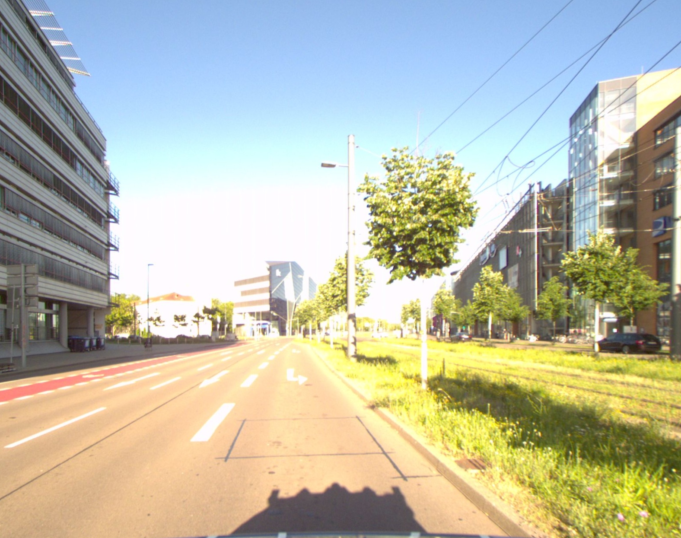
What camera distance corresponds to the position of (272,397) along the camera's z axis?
9.51 m

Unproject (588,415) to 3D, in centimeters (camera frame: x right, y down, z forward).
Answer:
(414, 253, 706)

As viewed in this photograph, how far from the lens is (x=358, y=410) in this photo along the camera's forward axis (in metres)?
7.96

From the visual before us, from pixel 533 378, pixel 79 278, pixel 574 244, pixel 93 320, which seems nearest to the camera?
pixel 533 378

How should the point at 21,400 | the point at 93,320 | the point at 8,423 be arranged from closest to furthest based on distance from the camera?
the point at 8,423, the point at 21,400, the point at 93,320

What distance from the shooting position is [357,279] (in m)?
19.8

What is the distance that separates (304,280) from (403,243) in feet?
222

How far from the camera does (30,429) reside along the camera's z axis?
247 inches

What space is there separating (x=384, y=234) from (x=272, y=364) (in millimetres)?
12481

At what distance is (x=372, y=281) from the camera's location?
66.5 feet

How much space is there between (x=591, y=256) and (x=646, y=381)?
8389mm

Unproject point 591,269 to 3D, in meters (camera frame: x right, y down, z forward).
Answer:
(12.04, 0.27, 21.69)

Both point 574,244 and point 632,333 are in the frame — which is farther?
point 574,244

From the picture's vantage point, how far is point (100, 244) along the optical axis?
37.1m

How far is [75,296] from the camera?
30.4 metres

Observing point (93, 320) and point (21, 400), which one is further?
point (93, 320)

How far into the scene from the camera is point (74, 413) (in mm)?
7675

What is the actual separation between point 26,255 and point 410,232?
1055 inches

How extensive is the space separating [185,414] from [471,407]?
594 centimetres

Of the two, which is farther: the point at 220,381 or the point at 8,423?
the point at 220,381

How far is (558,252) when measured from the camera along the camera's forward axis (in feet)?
217

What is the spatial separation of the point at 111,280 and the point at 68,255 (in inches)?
546

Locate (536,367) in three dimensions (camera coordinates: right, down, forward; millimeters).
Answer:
(8514, 4504, 18462)
